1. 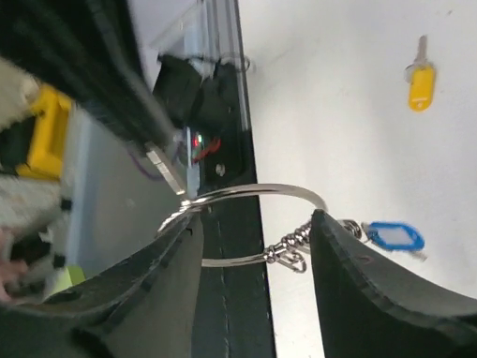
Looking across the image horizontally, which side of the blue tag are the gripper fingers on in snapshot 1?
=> Left
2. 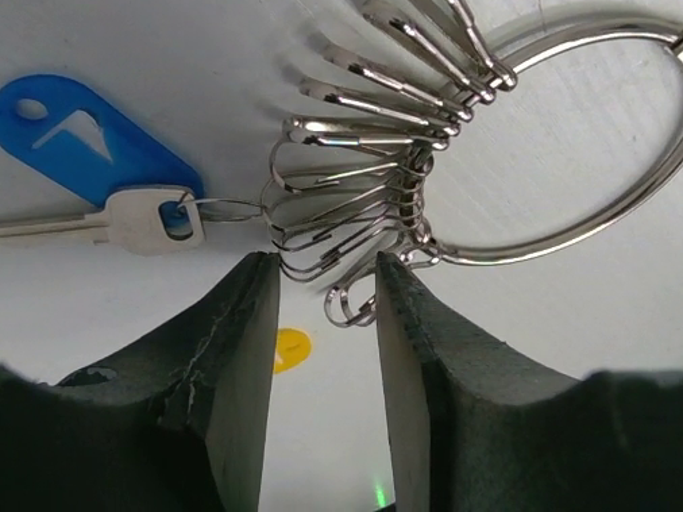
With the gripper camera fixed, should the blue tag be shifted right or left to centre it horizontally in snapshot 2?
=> Right
